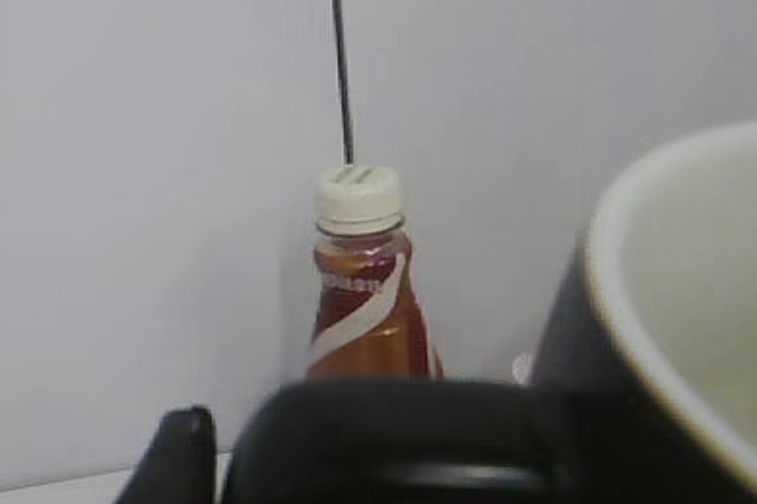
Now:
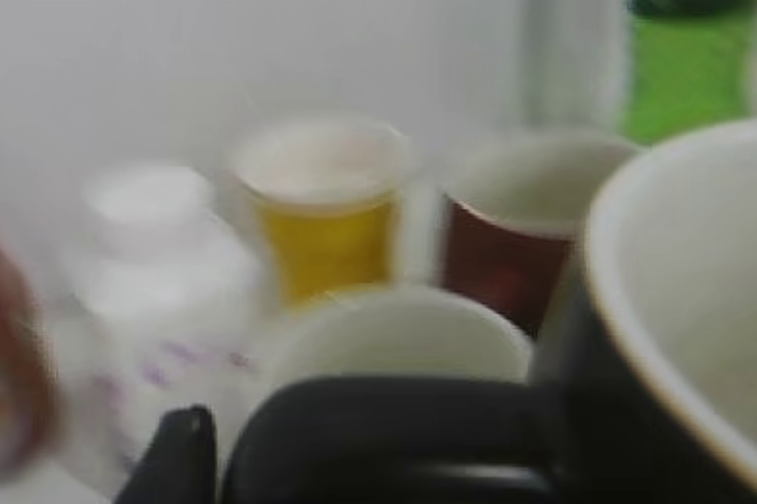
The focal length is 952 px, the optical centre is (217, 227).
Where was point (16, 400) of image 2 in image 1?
hidden
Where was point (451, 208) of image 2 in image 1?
out of view
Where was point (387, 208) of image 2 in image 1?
out of view
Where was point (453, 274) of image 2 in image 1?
out of view
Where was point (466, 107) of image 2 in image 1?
out of view
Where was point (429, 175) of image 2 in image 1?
out of view
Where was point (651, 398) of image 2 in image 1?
on the gripper
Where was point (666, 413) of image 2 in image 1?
on the gripper
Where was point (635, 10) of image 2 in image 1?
out of view
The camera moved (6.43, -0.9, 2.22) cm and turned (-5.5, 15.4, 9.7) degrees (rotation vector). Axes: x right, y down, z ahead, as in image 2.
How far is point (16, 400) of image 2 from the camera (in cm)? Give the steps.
Match in image 1: hidden, so can't triangulate
Depth ≈ 36.5 cm
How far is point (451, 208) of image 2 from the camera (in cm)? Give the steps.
Match in image 1: out of view, so can't triangulate
Depth ≈ 35.2 cm
